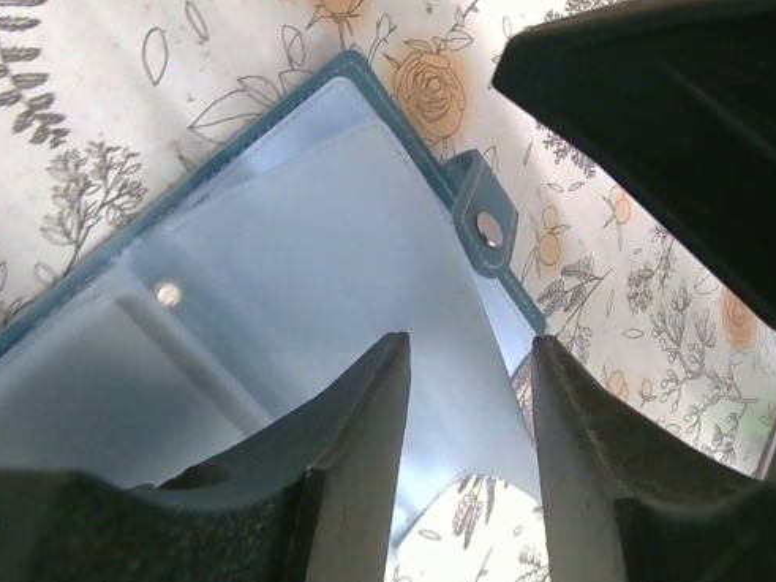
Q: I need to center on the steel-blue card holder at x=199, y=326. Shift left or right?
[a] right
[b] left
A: [b]
